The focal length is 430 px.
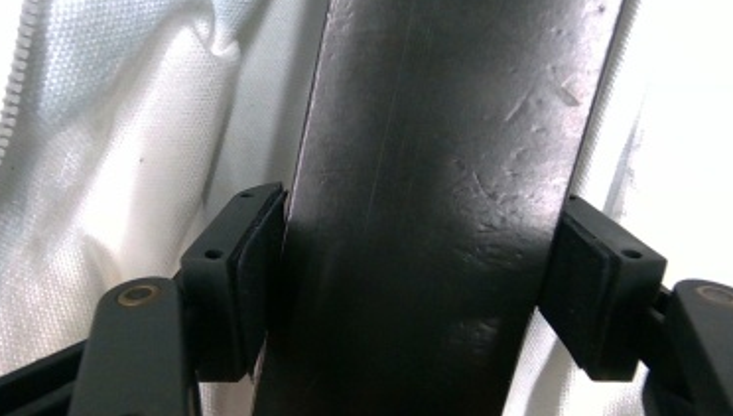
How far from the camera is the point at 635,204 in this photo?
105 millimetres

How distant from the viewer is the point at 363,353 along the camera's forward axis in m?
0.08

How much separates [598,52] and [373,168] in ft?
0.14

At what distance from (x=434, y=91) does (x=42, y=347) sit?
9.6 cm

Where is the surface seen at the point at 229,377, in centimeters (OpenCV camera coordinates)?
(-2.4, 3.0, 7.6)

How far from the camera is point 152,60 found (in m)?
0.09

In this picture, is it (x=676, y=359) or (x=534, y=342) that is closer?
(x=676, y=359)

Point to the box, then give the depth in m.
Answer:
(432, 215), 0.076 m

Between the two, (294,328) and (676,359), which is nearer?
(676,359)

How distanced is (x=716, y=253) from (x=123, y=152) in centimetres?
14.4

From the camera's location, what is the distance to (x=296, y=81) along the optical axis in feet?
0.43

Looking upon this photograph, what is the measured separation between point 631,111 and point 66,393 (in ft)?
0.42

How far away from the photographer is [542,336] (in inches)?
4.59

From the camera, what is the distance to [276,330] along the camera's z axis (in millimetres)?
84

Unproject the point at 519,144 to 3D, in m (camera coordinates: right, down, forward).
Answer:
(0.027, -0.011, 0.074)

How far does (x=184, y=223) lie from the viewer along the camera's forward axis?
0.11m

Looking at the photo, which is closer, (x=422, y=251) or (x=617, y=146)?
(x=422, y=251)

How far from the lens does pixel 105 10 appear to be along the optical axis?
0.08 metres
